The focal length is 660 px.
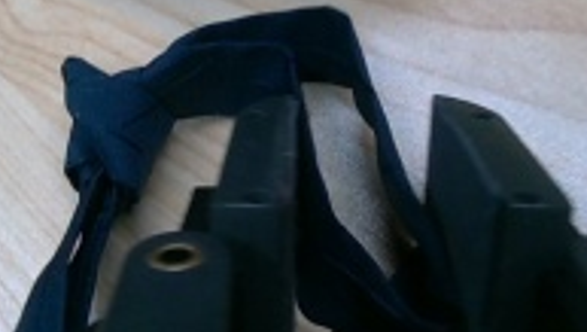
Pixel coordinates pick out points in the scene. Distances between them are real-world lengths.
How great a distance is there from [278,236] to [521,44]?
0.074m

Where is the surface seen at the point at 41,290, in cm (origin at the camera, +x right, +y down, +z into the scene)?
(-3.7, 1.8, 9.8)

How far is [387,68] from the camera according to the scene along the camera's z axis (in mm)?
125

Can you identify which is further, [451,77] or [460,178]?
[451,77]

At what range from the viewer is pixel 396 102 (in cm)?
12.2

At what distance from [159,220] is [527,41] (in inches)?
2.94

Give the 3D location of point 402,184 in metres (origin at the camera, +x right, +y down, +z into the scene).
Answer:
(0.016, 0.003, 0.098)

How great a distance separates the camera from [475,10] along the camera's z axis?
0.417 ft

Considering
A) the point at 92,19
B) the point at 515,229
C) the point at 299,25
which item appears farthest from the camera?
the point at 92,19

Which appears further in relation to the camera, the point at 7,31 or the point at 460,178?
the point at 7,31

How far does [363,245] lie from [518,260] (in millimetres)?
29

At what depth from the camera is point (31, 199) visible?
12.6cm

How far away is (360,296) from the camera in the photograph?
8.7 centimetres

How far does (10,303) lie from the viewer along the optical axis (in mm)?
119

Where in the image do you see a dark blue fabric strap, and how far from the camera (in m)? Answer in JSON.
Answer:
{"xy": [275, 71], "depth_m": 0.107}

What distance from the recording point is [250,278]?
0.238ft

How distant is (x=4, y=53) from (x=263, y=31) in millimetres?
67

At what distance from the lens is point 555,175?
0.367 feet
